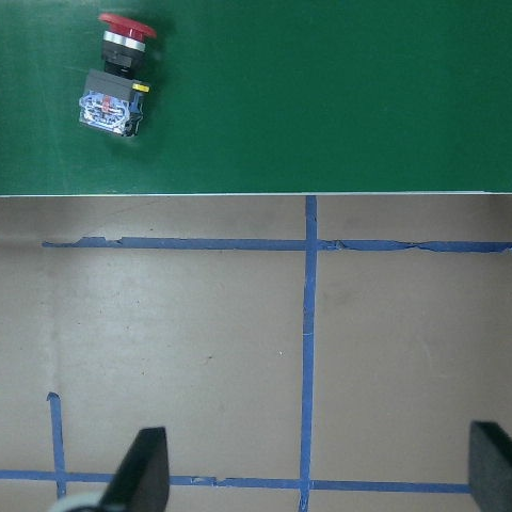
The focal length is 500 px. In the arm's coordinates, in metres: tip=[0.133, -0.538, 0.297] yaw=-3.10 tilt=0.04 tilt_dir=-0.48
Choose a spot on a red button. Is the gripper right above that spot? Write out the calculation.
Red button: pixel (117, 75)
Spot straight below the gripper: (303, 288)
Error right in the picture ≈ -0.132 m
Error up in the picture ≈ 0.174 m
Picture right, in the arm's axes = (cos(yaw), sin(yaw)) = (cos(-3.10), sin(-3.10)) = (-0.999, -0.042)
Picture up, in the arm's axes = (-sin(yaw), cos(yaw)) = (0.042, -0.999)
Move = error right × picture right + error up × picture up = -0.132 × (-0.999, -0.042) + 0.174 × (0.042, -0.999) = (0.139, -0.168) m
Goal = tip + move = (0.133, -0.538) + (0.139, -0.168) = (0.272, -0.706) m
Length of the move = √(0.139² + (-0.168)²) = 0.218 m
Lined up (within 0.02 m)? 0.218 ≥ 0.02, so no
